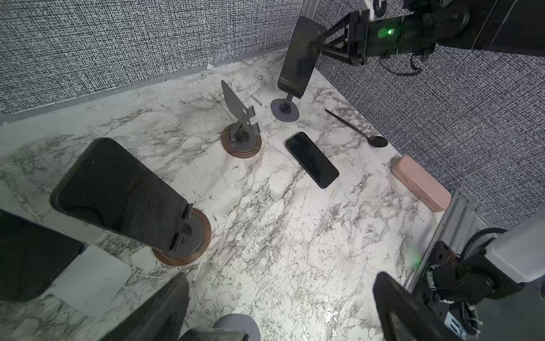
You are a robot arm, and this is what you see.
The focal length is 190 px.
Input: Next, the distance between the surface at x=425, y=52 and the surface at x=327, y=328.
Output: 48.3 centimeters.
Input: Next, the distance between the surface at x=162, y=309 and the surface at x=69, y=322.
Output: 32.8 centimeters.
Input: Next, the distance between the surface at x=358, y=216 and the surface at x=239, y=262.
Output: 28.2 centimeters.
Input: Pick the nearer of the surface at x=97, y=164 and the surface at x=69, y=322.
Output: The surface at x=97, y=164.
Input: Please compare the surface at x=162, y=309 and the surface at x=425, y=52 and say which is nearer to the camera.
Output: The surface at x=162, y=309.
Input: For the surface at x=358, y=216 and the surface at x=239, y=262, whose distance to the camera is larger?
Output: The surface at x=358, y=216.
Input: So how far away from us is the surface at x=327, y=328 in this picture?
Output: 33.2 centimeters.
